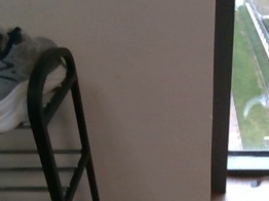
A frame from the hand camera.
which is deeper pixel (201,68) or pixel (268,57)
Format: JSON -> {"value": "pixel (268,57)"}
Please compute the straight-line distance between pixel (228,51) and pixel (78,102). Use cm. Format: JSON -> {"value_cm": 41.4}
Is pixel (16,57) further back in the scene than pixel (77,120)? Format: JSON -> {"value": false}
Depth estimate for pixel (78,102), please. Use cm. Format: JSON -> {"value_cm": 72.8}
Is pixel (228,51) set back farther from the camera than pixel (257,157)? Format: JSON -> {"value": false}
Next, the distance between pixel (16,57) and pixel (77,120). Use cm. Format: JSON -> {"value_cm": 21.4}
